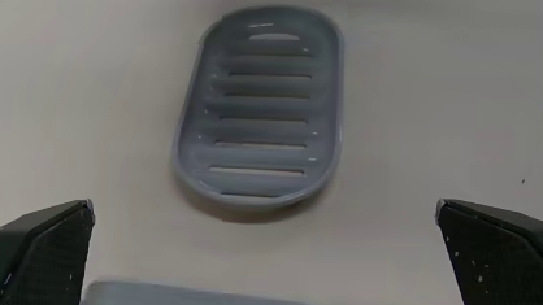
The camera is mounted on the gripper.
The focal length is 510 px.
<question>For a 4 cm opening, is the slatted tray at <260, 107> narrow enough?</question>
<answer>no</answer>
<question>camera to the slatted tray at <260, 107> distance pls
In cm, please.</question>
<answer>around 18.4 cm</answer>
